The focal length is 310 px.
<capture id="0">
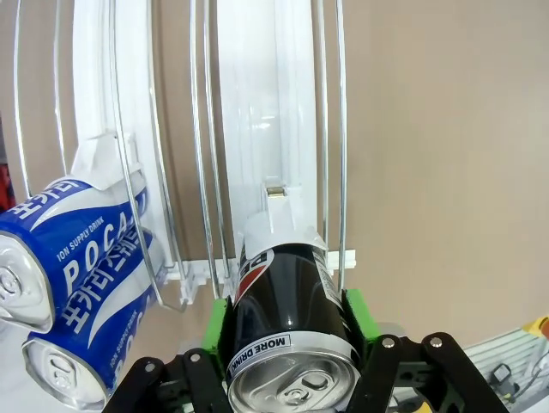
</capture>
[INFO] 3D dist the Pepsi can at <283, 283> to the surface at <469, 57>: 23.7 cm
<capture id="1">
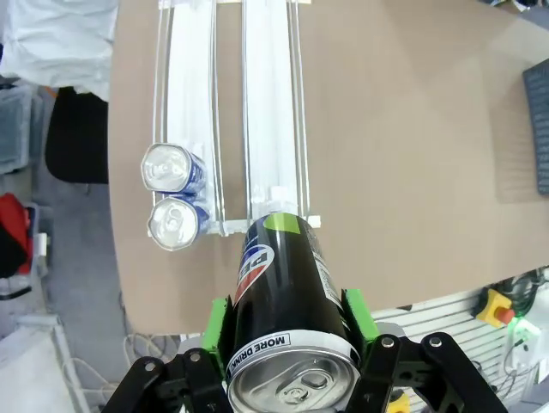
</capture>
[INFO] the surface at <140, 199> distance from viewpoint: 42.6 cm
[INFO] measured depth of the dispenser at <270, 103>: 43.1 cm
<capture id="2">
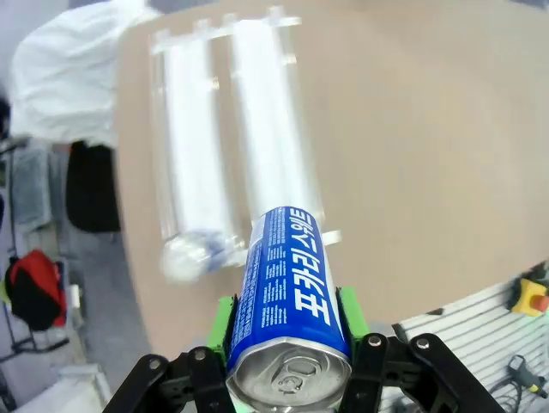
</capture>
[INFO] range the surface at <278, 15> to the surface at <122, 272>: 129.7 cm
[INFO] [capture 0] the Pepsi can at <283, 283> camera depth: 12.4 cm
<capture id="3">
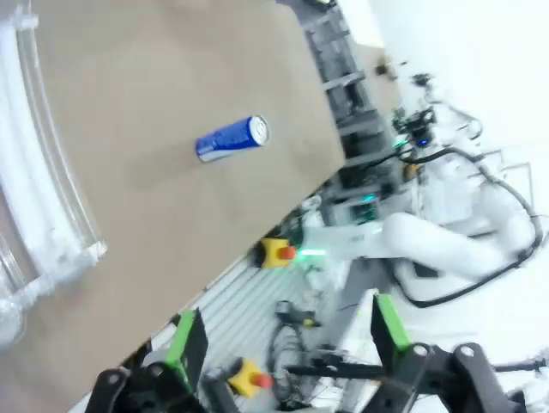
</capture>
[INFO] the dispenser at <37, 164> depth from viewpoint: 31.1 cm
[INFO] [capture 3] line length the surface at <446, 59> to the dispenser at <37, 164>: 351.4 cm
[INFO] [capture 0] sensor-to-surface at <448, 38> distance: 19.7 cm
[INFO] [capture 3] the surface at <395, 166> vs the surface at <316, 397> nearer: the surface at <316, 397>
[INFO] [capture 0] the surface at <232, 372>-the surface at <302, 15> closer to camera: the surface at <232, 372>
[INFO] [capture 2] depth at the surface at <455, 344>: 56.6 cm
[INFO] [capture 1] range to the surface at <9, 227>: 100.1 cm
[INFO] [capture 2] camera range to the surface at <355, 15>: 46.3 cm
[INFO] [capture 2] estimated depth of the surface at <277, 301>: 12.3 cm
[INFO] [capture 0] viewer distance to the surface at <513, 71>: 20.5 cm
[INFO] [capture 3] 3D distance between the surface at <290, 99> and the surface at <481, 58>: 293.1 cm
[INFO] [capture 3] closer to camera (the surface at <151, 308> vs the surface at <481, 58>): the surface at <151, 308>
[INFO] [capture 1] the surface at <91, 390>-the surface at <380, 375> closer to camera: the surface at <380, 375>
